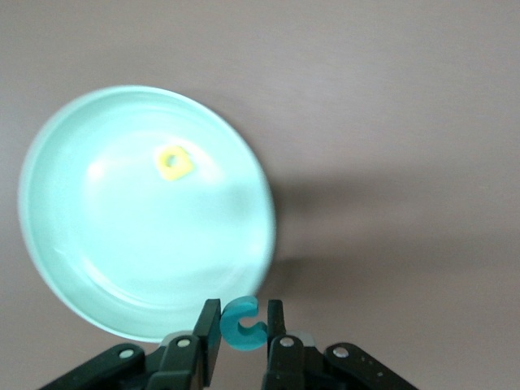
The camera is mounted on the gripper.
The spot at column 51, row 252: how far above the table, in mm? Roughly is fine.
21
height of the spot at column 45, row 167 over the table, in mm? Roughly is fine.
20
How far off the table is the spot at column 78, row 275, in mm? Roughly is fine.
17
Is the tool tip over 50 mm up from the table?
yes
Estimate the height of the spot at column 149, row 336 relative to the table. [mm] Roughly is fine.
25
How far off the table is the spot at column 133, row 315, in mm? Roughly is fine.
17
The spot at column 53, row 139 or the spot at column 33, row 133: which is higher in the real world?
spot at column 53, row 139
